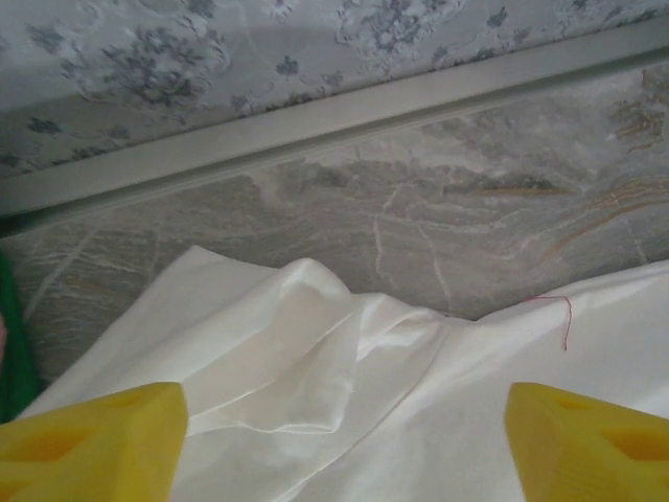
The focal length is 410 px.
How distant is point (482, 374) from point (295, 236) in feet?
0.355

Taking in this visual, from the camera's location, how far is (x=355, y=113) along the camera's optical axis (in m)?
0.218

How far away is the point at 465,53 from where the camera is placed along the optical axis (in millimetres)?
234

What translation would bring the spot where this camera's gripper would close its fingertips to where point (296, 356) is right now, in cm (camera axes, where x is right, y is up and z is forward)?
(-1.9, -0.7, 7.4)

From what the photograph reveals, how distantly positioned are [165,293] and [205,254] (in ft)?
0.077

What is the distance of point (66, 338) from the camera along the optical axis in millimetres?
179

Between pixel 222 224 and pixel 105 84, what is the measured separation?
76mm

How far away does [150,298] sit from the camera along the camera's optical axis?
16.8 centimetres

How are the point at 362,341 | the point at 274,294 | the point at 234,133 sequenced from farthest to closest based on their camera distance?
1. the point at 234,133
2. the point at 362,341
3. the point at 274,294

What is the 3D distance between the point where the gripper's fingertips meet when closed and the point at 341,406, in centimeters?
7.5

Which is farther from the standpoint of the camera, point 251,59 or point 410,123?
point 410,123

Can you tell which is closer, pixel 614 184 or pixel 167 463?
pixel 167 463

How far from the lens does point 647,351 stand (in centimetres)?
19.5

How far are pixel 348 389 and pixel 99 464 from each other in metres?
0.113

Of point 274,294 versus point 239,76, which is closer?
point 274,294

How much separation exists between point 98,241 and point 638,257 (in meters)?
0.265

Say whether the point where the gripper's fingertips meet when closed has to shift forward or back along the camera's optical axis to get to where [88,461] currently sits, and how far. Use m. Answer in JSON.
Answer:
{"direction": "back", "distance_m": 0.031}

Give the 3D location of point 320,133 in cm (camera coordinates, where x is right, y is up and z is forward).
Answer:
(-1.0, 6.1, 21.2)

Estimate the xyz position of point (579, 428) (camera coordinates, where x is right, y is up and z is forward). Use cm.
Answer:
(4.1, -3.0, 6.9)

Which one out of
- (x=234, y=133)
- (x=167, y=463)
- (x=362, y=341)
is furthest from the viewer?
(x=234, y=133)

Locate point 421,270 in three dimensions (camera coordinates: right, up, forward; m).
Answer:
(0.039, -0.009, 0.197)

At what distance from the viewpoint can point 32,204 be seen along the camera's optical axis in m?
0.199

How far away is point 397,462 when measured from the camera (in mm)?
177

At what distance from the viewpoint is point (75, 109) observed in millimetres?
181

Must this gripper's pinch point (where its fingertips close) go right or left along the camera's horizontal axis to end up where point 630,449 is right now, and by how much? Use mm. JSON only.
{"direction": "right", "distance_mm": 49}

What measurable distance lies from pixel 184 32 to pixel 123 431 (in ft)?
0.493

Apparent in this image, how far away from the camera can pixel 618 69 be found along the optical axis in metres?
0.233
